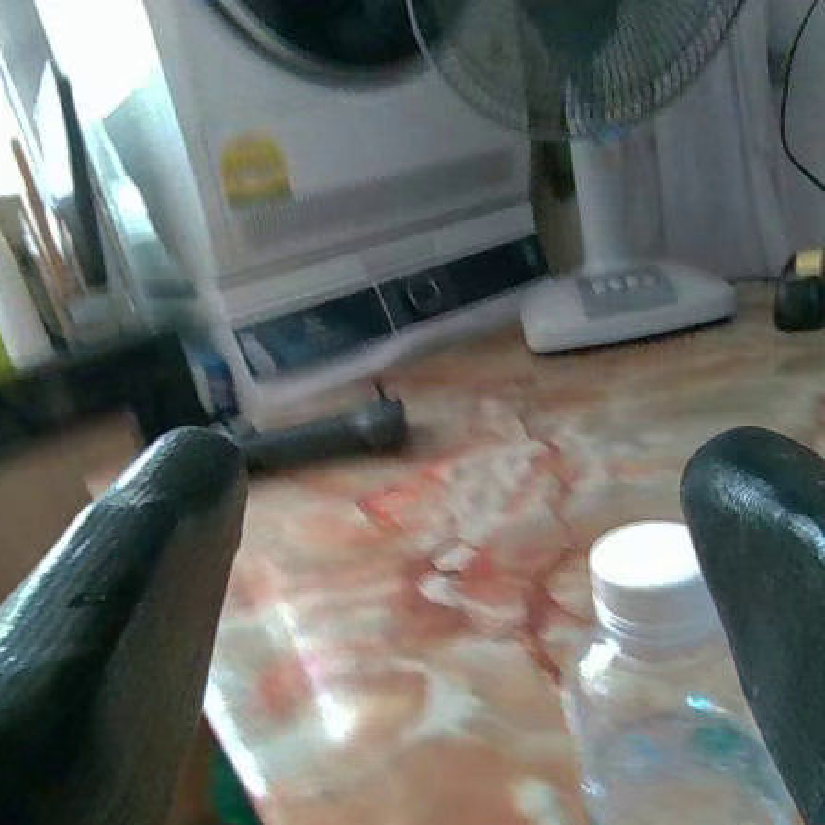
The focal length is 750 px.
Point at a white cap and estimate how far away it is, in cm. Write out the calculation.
Location: (653, 598)
Opposite edges: (626, 524), (667, 645)
Size in the image = √((667 − 626)² + (645 − 524)²) = 128 px
Actual size ≈ 3.0 cm
Distance from the camera = focal length × actual size ÷ size in the image = 750 × 3.0 ÷ 128 = 17.6 cm
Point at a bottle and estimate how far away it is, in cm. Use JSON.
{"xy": [680, 781], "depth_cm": 17.5}
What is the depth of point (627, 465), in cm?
52.5
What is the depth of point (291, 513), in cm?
58.4
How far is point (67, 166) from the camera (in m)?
0.969
